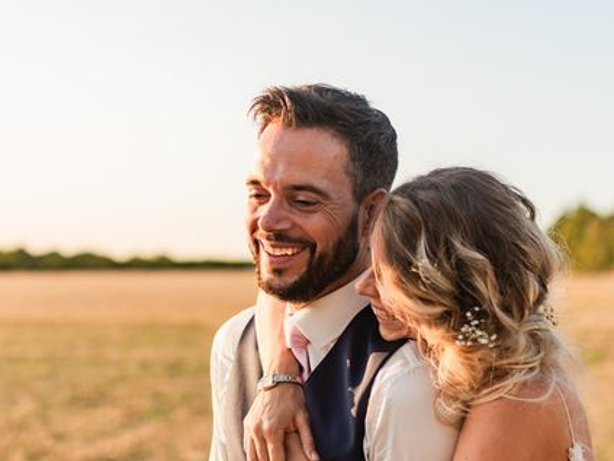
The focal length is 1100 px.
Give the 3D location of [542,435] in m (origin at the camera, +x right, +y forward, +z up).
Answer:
(0.49, 2.30, -0.43)

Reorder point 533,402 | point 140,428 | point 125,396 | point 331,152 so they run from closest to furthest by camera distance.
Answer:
1. point 533,402
2. point 331,152
3. point 140,428
4. point 125,396

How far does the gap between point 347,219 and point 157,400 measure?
14323 millimetres

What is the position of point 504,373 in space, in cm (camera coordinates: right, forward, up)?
(41, 232, -30)

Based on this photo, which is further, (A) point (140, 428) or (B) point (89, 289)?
(B) point (89, 289)

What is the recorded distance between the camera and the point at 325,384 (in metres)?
2.61

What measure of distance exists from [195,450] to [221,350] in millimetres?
9674

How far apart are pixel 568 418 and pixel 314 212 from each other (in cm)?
89

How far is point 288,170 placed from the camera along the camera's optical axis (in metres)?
2.90

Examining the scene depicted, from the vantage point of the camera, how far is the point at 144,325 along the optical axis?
36.8 meters

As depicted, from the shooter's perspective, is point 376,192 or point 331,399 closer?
point 331,399

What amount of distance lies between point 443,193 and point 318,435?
2.06 feet

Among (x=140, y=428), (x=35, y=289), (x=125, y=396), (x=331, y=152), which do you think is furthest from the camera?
(x=35, y=289)

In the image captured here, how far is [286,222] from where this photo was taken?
2924mm

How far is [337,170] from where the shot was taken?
2.94 metres

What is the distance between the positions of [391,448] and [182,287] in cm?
5734

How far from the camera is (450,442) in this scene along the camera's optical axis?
2.30 m

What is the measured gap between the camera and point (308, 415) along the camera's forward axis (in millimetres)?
2576

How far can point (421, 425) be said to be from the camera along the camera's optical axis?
7.52 ft

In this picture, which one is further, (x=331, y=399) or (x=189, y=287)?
(x=189, y=287)

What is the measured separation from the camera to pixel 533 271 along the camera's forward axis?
2.37 metres

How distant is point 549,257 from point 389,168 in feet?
2.73

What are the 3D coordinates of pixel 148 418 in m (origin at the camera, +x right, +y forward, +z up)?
(-2.17, 15.07, -2.58)
